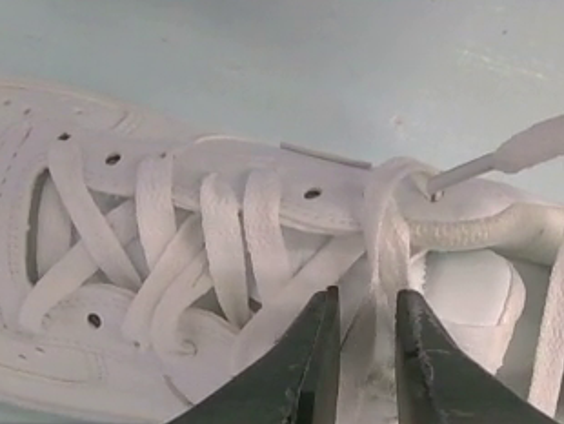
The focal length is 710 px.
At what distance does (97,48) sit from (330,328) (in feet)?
0.536

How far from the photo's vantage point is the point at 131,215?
0.173 meters

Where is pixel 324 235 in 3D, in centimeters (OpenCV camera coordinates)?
(1.0, 0.5, 15.9)

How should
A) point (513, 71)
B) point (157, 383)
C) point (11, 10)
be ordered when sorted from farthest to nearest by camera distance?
point (513, 71) → point (11, 10) → point (157, 383)

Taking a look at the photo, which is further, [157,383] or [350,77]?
[350,77]

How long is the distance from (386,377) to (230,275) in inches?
1.67

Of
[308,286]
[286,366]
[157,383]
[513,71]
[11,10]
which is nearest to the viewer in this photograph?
[286,366]

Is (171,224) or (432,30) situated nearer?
(171,224)

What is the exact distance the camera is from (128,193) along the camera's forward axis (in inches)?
6.70

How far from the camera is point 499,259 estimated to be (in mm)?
168

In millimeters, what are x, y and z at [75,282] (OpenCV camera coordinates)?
(-49, 17, 178)

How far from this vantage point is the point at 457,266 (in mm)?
162

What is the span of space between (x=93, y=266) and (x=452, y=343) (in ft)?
0.320

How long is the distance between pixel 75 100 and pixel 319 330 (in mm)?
111

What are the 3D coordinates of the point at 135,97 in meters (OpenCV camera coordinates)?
(-0.049, -0.039, 0.252)

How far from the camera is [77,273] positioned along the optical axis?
178 millimetres

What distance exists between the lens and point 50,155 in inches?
7.00

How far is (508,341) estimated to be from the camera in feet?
0.529

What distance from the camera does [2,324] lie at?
0.189m

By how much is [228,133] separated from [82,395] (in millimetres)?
100

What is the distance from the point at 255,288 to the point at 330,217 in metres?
0.026

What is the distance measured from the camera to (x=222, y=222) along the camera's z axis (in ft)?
0.532
